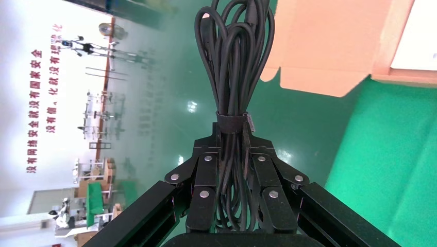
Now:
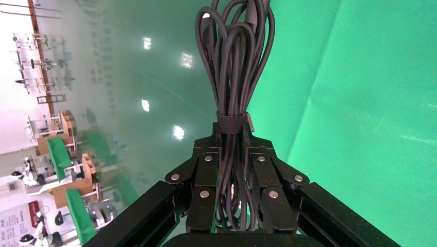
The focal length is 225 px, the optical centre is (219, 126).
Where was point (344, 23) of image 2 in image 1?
[424, 169]
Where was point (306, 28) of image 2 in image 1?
[384, 163]
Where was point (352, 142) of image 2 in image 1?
out of view
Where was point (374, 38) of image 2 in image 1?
out of view
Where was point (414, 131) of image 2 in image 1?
out of view
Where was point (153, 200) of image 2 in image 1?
on the gripper
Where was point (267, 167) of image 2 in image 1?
on the gripper
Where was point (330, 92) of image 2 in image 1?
[412, 227]
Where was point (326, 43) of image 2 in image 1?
[405, 181]
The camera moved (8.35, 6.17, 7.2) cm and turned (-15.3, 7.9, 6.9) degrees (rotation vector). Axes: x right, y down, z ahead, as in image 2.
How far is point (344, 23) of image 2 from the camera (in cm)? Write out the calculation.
Same point in image 1: (424, 169)
Lens distortion: small
With the camera's turn undone = (424, 169) rotated by (15.3, -7.9, -6.9) degrees = (373, 87)
Shift in y = 87 - 23 = 64 px
Pixels from centre = 87 - 126 = -39 px
Depth = (focal length × move down - pixels from centre × move ahead) / shift = (225 × 6.17 - (-39) × 7.2) / 64 = (1388.25 - (-280.8)) / 64 = 1669.05 / 64 = 26.1 cm
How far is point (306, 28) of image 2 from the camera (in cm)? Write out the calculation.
Same point in image 1: (384, 163)
Lens distortion: small
With the camera's turn undone = (384, 163) rotated by (15.3, -7.9, -6.9) degrees = (340, 85)
Shift in y = 85 - 28 = 57 px
Pixels from centre = 85 - 126 = -41 px
Depth = (focal length × move down - pixels from centre × move ahead) / shift = (225 × 6.17 - (-41) × 7.2) / 57 = (1388.25 - (-295.2)) / 57 = 1683.45 / 57 = 29.5 cm
